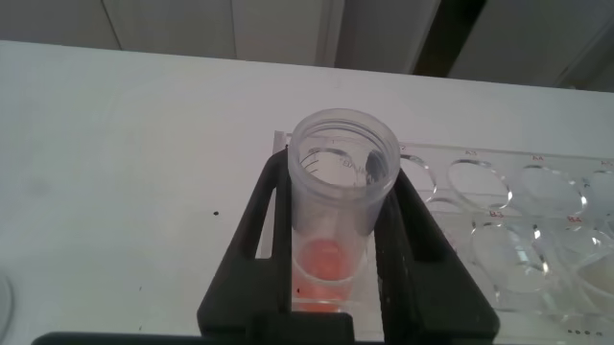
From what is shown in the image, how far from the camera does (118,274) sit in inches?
6.59

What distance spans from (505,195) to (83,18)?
48.19 inches

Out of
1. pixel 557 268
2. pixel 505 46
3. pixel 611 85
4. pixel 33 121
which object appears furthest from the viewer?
pixel 611 85

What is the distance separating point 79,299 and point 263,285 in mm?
142

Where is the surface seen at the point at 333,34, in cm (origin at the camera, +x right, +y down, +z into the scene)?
(6.9, -33.7, 74.2)

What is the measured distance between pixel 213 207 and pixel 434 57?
144.1 cm

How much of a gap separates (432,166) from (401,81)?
0.175 meters

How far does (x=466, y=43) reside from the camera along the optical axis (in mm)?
1184

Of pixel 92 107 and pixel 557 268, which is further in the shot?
pixel 92 107

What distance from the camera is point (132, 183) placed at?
0.667 feet

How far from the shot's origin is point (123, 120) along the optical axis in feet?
0.774

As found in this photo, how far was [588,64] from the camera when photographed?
47.72 inches

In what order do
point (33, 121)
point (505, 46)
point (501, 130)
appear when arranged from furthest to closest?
point (505, 46) → point (501, 130) → point (33, 121)

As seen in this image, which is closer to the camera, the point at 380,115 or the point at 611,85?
the point at 380,115

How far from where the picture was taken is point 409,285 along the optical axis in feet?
0.242

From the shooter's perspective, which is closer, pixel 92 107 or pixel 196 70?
pixel 92 107

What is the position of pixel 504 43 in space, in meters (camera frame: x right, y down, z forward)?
(0.744, -0.493, 1.147)

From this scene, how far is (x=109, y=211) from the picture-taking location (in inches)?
7.45

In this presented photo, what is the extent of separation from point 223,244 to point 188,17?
99.8cm

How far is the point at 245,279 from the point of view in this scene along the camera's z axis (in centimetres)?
7.3

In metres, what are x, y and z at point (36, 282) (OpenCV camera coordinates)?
(-0.140, 0.056, 0.161)

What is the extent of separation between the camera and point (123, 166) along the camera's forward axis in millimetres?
210

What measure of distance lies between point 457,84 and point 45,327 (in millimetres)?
358
